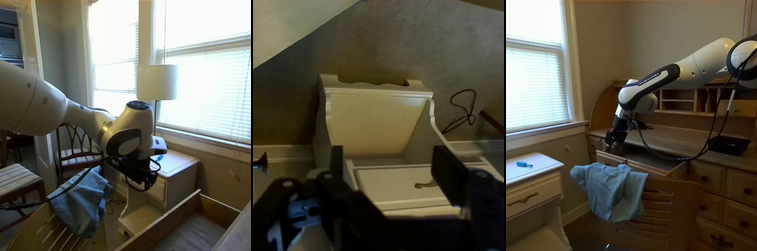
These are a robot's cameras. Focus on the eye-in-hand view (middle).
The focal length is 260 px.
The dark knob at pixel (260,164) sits 30.3cm from the camera.
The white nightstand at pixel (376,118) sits 104.8cm from the camera.
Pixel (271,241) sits 8.1cm from the camera.
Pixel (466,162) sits 80.8cm from the camera.
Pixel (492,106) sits 147.2cm from the camera.
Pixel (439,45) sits 110.6cm from the camera.
